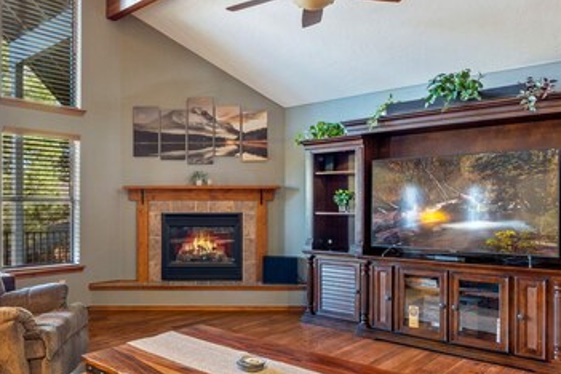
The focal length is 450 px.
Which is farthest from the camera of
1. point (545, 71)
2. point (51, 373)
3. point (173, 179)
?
point (173, 179)

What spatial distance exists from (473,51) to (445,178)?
1.17 metres

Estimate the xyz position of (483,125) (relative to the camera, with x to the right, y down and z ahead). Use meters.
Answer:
(1.79, -0.55, 4.61)

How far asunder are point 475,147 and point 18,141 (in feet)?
14.6

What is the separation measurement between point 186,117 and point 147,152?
0.65m

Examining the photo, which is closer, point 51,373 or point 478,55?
point 51,373

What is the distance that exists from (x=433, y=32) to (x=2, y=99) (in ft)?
13.3

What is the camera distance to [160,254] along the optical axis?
17.6ft

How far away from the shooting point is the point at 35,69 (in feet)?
14.6

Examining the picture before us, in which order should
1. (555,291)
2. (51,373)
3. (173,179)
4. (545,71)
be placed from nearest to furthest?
(51,373)
(555,291)
(545,71)
(173,179)

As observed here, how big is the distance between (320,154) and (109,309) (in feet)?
9.82

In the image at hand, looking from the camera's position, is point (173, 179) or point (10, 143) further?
point (173, 179)

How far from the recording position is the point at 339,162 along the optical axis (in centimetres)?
550

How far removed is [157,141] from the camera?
546 centimetres

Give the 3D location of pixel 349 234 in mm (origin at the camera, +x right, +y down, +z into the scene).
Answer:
(735, 554, 5444)

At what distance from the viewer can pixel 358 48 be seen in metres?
4.79

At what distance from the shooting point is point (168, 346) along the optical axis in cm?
226

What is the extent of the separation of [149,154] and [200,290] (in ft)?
5.80

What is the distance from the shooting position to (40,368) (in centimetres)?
250

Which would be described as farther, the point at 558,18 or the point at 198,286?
the point at 198,286

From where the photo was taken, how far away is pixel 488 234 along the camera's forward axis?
14.0ft

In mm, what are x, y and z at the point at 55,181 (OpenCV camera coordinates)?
(-2446, -63, 4570)

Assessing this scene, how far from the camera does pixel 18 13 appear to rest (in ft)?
14.2
